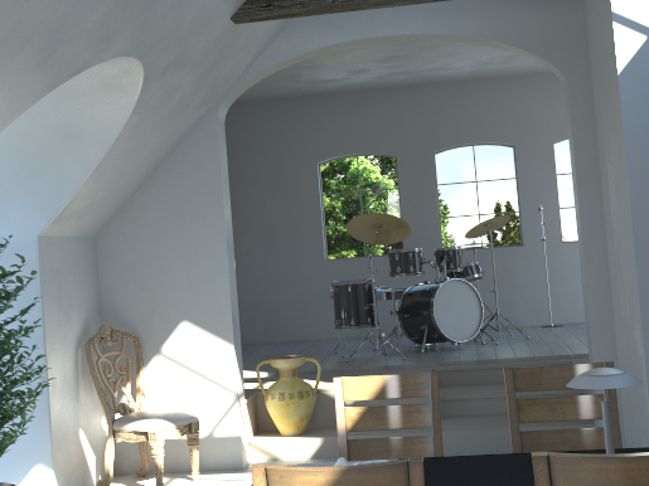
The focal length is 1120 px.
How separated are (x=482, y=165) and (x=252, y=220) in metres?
2.83

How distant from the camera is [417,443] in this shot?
4.94 metres

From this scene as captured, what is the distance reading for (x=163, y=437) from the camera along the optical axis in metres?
7.73

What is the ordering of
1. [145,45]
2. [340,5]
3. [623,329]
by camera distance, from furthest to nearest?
[623,329] → [340,5] → [145,45]

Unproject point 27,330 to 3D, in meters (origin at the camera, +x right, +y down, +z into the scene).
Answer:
(-1.79, 0.53, 6.69)

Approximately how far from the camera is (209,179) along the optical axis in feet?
27.5

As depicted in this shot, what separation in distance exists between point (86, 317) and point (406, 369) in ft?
10.1

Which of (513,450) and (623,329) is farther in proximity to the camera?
(623,329)

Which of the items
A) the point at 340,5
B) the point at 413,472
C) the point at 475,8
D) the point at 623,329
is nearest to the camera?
the point at 413,472

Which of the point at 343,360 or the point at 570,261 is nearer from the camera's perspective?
the point at 343,360

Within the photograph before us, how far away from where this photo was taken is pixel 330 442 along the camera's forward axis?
28.0 ft

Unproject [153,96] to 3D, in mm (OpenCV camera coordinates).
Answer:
(-1090, -934, 7031)

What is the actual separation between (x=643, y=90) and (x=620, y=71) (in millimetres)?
175

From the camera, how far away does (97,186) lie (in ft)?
24.8

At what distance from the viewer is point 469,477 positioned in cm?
398

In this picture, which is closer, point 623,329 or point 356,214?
point 623,329

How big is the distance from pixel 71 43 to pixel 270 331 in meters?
8.45

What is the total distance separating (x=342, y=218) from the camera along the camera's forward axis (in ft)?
44.5

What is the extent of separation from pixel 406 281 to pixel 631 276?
6.46 m

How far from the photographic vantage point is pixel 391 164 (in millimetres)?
13482

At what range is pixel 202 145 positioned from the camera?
8.39m

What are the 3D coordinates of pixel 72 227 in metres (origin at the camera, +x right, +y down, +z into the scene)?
(-1.78, -0.11, 7.81)

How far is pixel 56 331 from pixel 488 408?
3584 mm
